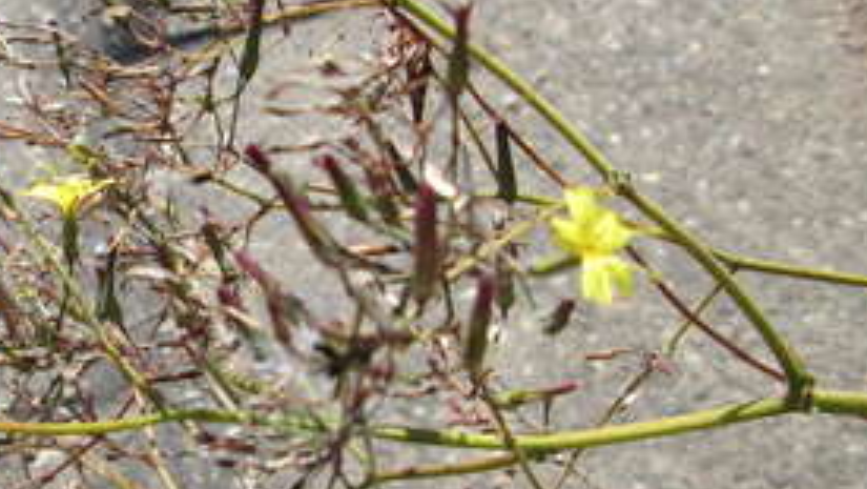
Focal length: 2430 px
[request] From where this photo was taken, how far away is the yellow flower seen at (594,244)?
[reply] It's 10.4 inches away.
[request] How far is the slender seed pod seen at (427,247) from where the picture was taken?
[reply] Depth: 9.7 inches.
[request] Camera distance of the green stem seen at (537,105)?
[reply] Somewhere near 11.1 inches.
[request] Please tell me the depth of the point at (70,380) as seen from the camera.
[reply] Looks like 11.9 inches.
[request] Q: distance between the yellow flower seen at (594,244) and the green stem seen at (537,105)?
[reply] 0.9 inches
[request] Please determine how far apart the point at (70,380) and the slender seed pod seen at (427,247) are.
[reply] About 2.8 inches, straight-line.
